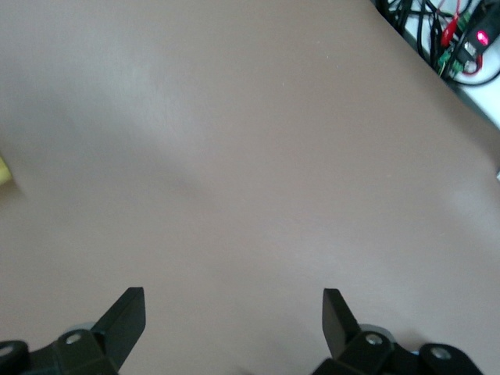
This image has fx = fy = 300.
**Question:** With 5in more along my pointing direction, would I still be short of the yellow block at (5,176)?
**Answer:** yes

